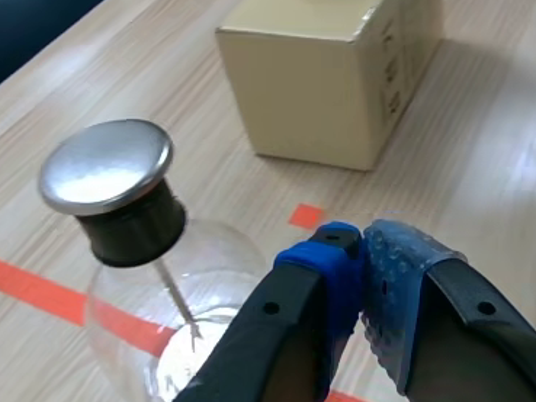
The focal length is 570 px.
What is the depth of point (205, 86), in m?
0.505
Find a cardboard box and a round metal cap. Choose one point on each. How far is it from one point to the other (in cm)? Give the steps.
Cardboard box: at (327, 50), depth ≈ 33.6 cm
Round metal cap: at (106, 166), depth ≈ 20.4 cm
Gap in the image plane ≈ 11.6 cm
Depth gap = 33.6 − 20.4 = 13.2 cm
Distance = √(gap in the image plane² + depth gap²) = √(11.6² + 13.2²) = 17.6 cm
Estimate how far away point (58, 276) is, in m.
0.385
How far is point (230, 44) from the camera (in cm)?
36.3
